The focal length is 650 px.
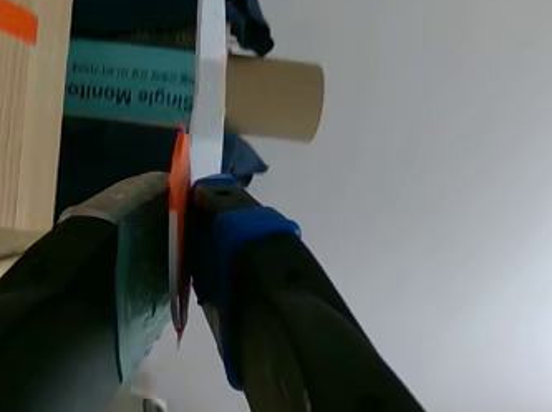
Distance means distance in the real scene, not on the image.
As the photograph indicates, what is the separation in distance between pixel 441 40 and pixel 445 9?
59mm

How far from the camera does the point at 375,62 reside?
1135 millimetres

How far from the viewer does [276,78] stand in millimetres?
616

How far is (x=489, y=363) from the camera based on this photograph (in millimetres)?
1850

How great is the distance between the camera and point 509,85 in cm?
114.1

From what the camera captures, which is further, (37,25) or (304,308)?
(37,25)

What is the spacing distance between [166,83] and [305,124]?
14.6 centimetres

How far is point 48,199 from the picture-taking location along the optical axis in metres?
0.478

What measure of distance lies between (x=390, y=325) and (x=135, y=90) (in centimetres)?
134.0

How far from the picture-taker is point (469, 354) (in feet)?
6.008

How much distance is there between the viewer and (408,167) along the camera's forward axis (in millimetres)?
1311

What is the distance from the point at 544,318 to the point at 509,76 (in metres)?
0.771

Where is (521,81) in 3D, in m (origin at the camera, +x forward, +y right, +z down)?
(1.136, 0.425, -0.217)

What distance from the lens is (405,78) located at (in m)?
1.153

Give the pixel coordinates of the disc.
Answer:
[208, 63]

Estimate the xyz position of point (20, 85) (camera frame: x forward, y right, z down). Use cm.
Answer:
(41.1, -16.6, -7.9)

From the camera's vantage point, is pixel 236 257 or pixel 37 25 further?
pixel 37 25

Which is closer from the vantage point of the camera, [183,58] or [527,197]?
[183,58]
